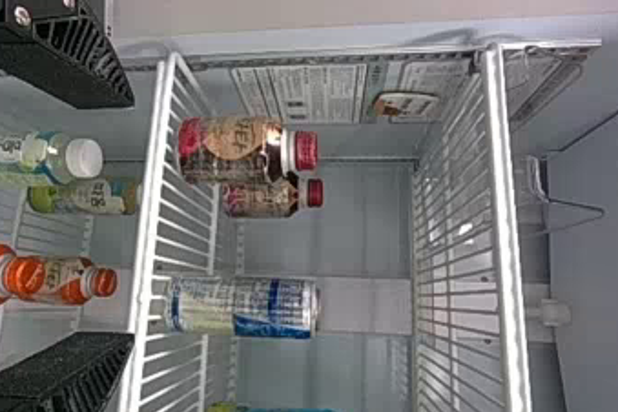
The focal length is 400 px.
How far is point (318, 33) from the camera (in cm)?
35.1
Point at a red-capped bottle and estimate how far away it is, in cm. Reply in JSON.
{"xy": [252, 201], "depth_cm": 50.5}
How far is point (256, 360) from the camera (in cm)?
63.8
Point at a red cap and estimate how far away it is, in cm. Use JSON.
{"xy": [307, 150], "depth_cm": 36.1}
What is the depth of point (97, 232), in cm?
69.6
